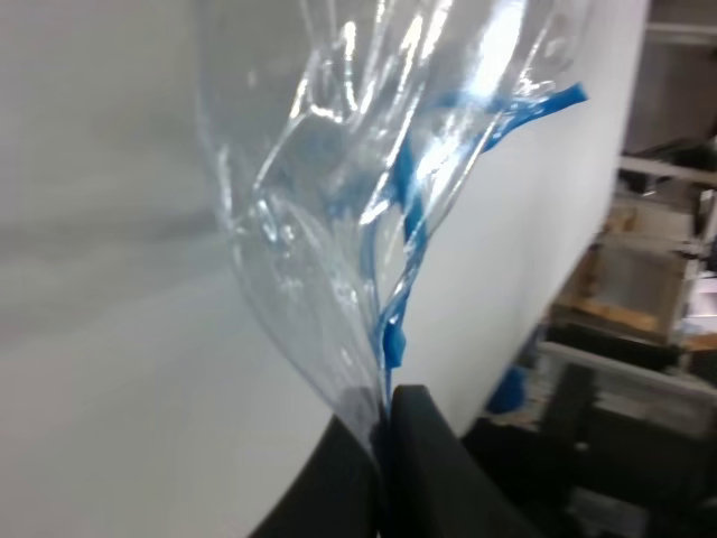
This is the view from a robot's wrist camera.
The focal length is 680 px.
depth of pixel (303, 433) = 10.4 in.
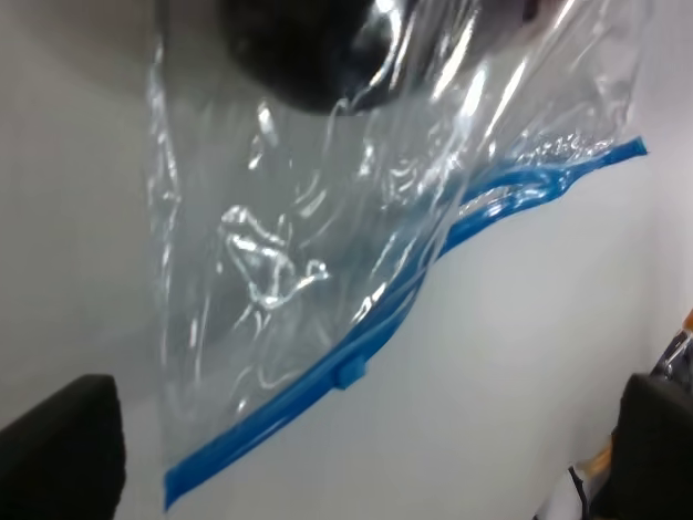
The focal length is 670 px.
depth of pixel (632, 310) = 20.5 in.
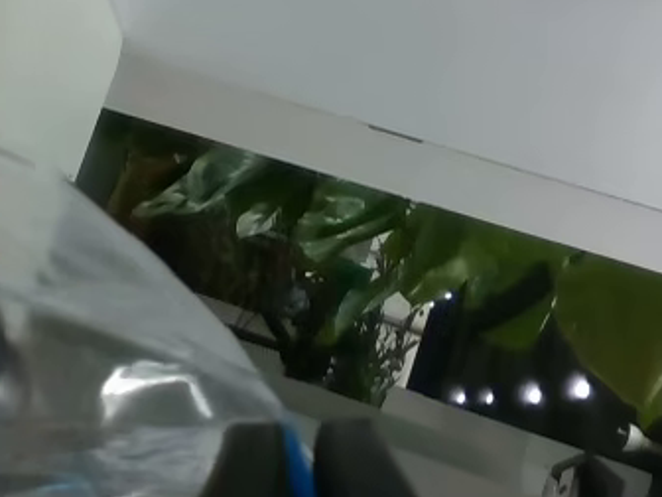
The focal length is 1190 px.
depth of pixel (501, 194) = 42.5 in.
